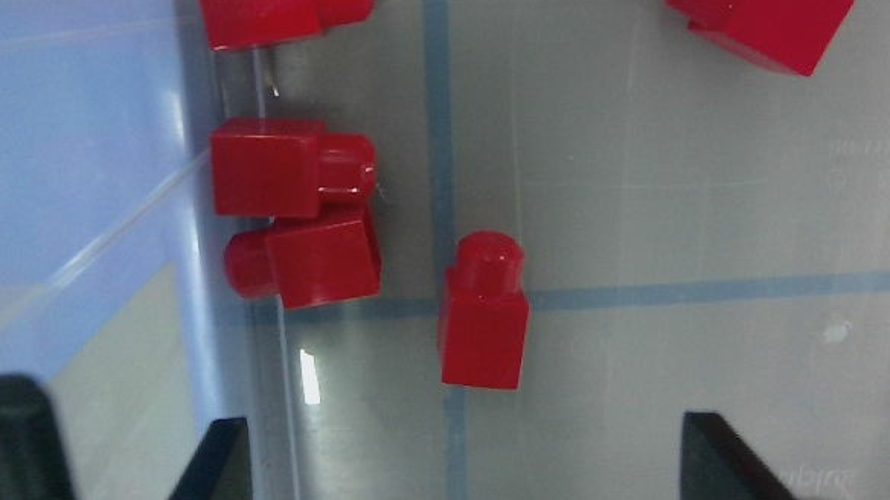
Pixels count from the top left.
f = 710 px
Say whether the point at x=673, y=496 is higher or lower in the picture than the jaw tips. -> The point at x=673, y=496 is lower in the picture.
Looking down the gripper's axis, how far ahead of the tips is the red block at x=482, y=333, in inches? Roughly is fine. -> The fingertips would draw even with the red block at x=482, y=333 after a forward move of 7 in.
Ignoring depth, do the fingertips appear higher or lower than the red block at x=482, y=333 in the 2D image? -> The fingertips are lower in the 2D image.
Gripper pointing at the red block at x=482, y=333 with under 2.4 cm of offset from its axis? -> No
